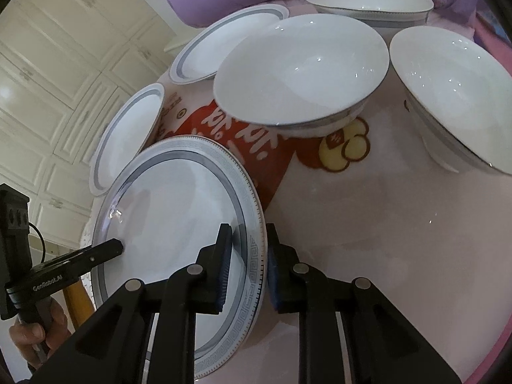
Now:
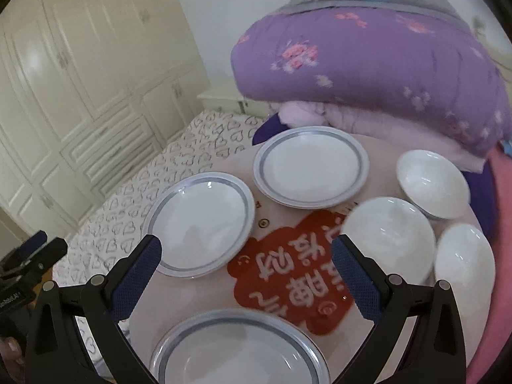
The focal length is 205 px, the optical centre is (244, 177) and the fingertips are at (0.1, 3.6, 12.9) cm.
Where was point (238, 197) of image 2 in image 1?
[160, 100]
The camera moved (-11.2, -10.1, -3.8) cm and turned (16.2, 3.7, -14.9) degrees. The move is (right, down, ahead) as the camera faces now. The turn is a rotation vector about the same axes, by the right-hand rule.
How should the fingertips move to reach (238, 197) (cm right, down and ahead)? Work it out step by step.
Same point in image 1: (160, 100)
Lens distortion: too large to triangulate
Depth by eye ≈ 33.7 cm
Right of the camera = (x - centre x) * depth / focal length = (238 - 244) * 33.7 / 205 = -1.0 cm
Down from the camera = (y - centre y) * depth / focal length = (197 - 177) * 33.7 / 205 = 3.3 cm
From the fingertips = (right, down, depth) - fingertips = (-1.0, 3.3, 33.7) - (0.1, 3.6, 12.9) = (-1.1, -0.3, 20.8) cm
Between the fingers? no
